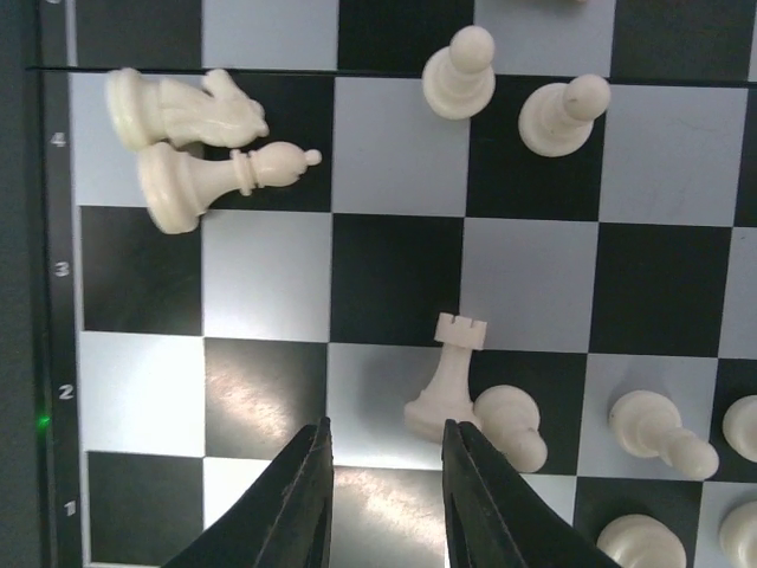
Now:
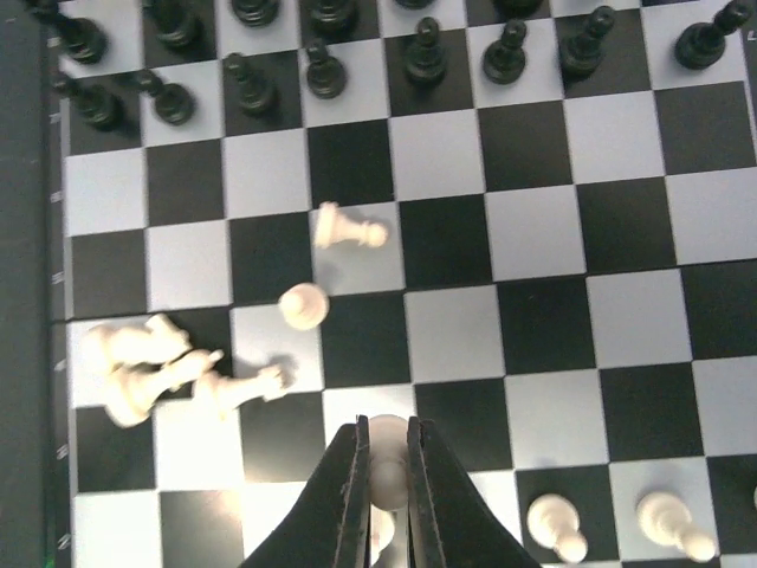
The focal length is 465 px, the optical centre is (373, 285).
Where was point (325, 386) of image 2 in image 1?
[467, 211]
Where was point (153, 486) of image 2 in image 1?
[198, 329]
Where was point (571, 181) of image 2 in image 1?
out of view
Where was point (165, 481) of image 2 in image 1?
[212, 322]
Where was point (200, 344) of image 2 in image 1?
[281, 131]
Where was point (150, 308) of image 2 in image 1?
[205, 61]
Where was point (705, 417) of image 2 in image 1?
out of view
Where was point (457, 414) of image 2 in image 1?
[651, 274]
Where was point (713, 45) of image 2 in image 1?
out of view
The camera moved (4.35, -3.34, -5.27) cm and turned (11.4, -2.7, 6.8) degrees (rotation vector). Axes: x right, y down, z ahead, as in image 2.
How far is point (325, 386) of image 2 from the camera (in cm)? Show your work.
In image 1: (467, 211)
Lens distortion: small
Without the rotation = (467, 211) rotated by (-11.4, 2.7, -6.8) degrees = (485, 292)
Disparity in x = 485 - 325 = 160 px
Pixels from centre = 485 - 373 = 112 px
Depth = (focal length × move right - pixels from centre × move ahead) / disparity = (465 × 4.35 - 112 × (-5.27)) / 160 = (2022.75 - (-590.24)) / 160 = 2612.99 / 160 = 16.3 cm
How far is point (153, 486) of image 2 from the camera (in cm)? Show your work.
In image 1: (198, 329)
Lens distortion: small
Without the rotation = (198, 329) rotated by (-11.4, 2.7, -6.8) degrees = (228, 444)
Disparity in x = 228 - 153 = 75 px
Pixels from centre = 228 - 373 = -145 px
Depth = (focal length × move right - pixels from centre × move ahead) / disparity = (465 × 4.35 - (-145) × (-5.27)) / 75 = (2022.75 - 764.15) / 75 = 1258.6 / 75 = 16.8 cm
